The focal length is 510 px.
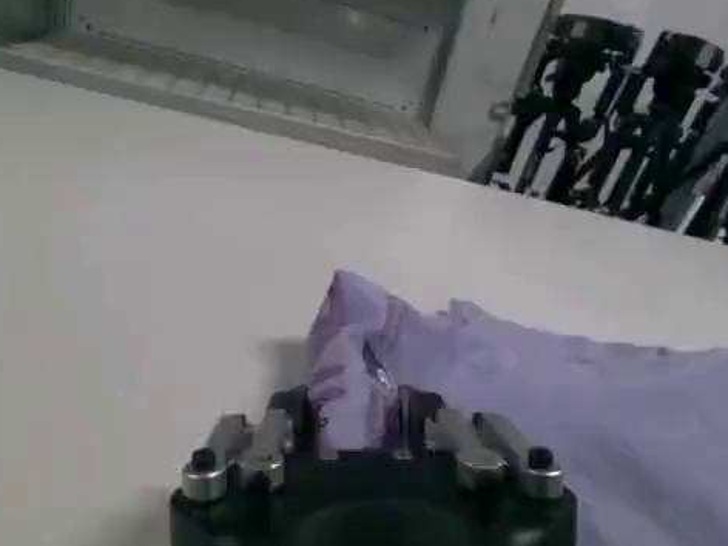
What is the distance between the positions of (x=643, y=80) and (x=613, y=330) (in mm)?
1006

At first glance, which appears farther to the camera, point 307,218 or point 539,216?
point 539,216

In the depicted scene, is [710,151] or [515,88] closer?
[515,88]

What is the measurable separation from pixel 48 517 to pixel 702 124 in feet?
5.788

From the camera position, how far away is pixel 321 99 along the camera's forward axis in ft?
4.023

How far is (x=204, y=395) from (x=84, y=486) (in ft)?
0.206

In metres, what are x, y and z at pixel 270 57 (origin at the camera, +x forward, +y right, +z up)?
(1.258, -0.234, 0.536)

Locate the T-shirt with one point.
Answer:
(556, 406)

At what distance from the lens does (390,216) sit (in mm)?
487

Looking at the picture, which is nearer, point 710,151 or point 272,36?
point 272,36

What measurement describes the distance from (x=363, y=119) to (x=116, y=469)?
108.0 cm

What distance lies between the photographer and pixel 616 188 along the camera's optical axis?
1.327 metres

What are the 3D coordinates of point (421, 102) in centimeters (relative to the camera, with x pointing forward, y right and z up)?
(136.4, 15.0, 44.9)

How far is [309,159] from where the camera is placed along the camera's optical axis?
1.865 feet

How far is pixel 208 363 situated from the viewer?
24.2 cm

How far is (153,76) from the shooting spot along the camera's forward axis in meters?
0.989

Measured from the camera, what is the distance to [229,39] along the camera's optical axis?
48.12 inches

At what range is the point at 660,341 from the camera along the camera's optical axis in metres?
0.417
